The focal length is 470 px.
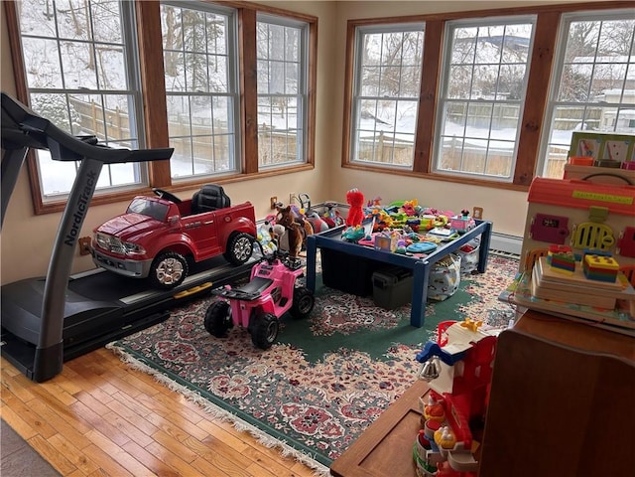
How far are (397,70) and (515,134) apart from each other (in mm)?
1497

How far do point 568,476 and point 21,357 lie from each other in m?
2.71

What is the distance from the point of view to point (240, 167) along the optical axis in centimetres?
479

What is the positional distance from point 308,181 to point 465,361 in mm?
4512

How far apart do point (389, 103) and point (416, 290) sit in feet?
9.86

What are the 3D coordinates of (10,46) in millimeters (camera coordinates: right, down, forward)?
(-1954, -1222, 2988)

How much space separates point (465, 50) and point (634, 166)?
3.75 m

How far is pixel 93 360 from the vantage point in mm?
2668

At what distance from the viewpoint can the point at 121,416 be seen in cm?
221

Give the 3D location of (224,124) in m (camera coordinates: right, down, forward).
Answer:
(-0.91, -1.11, 4.59)

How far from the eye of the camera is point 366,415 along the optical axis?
2248 mm

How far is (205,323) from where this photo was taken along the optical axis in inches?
113

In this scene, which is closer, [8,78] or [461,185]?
[8,78]

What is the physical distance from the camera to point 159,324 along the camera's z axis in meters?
3.06

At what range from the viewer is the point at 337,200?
19.6 ft

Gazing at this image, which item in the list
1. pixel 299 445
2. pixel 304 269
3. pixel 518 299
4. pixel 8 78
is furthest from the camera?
pixel 304 269

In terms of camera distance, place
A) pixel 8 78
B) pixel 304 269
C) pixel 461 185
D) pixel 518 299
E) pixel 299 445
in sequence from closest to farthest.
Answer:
pixel 518 299 < pixel 299 445 < pixel 8 78 < pixel 304 269 < pixel 461 185

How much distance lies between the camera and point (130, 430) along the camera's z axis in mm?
2125

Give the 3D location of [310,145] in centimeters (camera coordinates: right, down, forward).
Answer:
(-9, -111, 559)

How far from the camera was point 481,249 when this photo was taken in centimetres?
405

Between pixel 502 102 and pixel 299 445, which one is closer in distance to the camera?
pixel 299 445

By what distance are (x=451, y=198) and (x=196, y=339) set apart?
3.26 meters

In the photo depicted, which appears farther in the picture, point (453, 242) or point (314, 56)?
point (314, 56)
